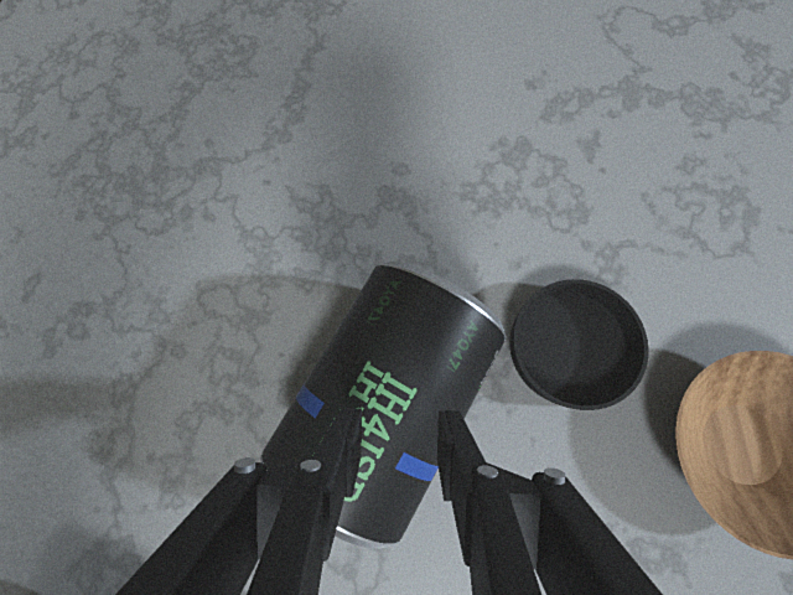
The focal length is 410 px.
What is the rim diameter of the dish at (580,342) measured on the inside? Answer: About 7 centimeters.
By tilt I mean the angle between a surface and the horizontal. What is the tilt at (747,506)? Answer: About 41°.
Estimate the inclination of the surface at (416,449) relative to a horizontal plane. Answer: About 39°.
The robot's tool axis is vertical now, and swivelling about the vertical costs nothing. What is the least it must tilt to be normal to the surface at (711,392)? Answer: About 41°.
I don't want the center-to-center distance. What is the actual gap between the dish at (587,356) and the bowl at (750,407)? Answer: About 2 centimeters.
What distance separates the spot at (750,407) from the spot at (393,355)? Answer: About 20 centimeters.
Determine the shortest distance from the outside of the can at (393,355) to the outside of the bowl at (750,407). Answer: About 9 centimeters.
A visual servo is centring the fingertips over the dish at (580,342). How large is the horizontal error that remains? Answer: About 10 centimeters.
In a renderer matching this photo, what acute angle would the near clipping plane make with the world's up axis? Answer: About 76°.
